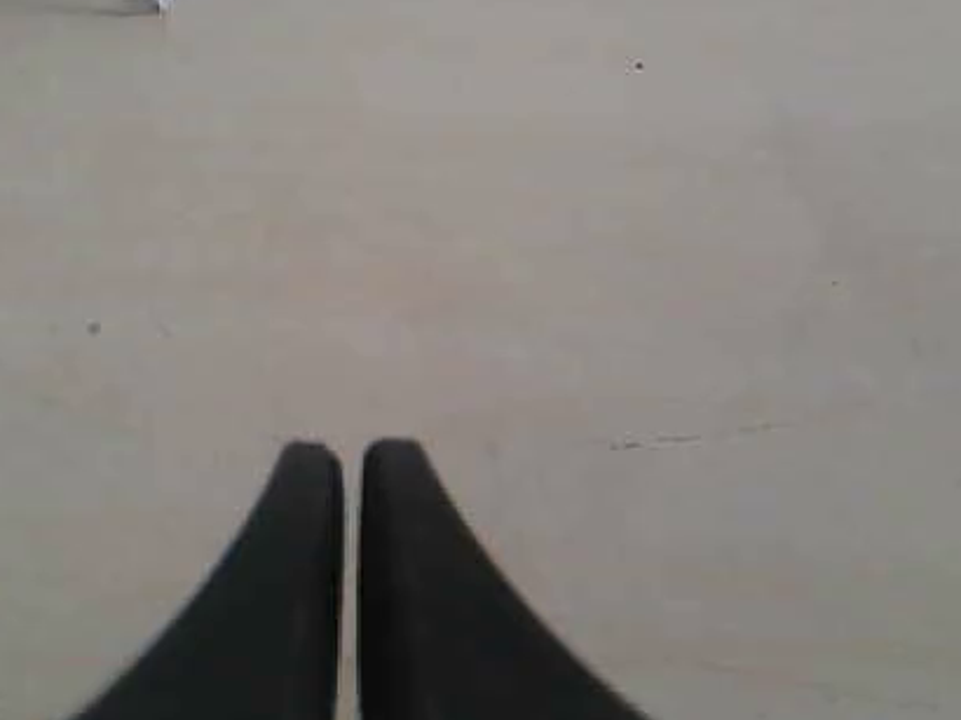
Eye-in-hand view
Query: Which side of centre would the thin scratch appear on in a copy of this photo wrongly mirrored left-to-right once, right or left?
Result: left
Query: Hit the thin scratch from its left side, as seen in the image: would it move toward the picture's middle?
Result: no
